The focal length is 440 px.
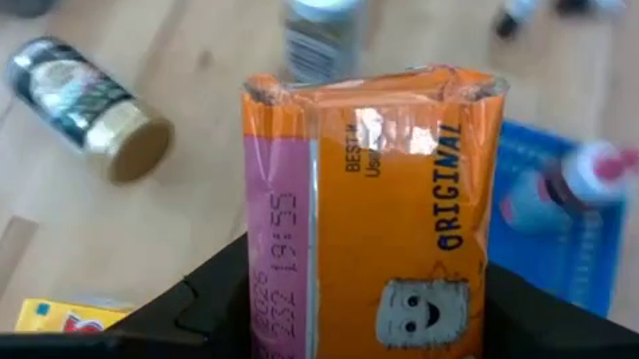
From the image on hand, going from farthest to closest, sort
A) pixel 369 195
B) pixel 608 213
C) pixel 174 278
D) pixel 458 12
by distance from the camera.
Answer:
pixel 458 12 → pixel 174 278 → pixel 608 213 → pixel 369 195

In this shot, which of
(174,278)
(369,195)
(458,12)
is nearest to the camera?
(369,195)

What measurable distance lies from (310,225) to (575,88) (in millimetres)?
349

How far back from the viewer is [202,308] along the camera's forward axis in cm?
6.5

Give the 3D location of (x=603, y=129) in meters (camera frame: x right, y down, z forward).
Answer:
(0.211, -0.037, 0.330)

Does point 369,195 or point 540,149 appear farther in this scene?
point 540,149

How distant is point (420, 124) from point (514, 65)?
0.33m

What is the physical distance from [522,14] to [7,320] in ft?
1.41

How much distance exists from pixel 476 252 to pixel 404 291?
0.01 m

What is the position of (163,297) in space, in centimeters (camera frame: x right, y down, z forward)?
(-2.5, 1.9, 6.9)

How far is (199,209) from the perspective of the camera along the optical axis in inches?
12.44

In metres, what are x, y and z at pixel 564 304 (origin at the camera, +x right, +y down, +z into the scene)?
(0.038, 0.019, 0.069)

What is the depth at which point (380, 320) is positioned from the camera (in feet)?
0.21

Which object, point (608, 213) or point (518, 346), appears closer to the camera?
point (518, 346)

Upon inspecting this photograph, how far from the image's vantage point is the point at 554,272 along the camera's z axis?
0.30 meters

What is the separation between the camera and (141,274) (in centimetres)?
30.3

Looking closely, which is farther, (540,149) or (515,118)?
(515,118)

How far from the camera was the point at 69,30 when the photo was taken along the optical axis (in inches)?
14.07

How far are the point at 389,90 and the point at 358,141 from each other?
0.01 m

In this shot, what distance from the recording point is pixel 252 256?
0.07 m

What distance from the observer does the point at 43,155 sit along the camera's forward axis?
1.073 ft

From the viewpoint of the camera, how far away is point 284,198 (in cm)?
6.2
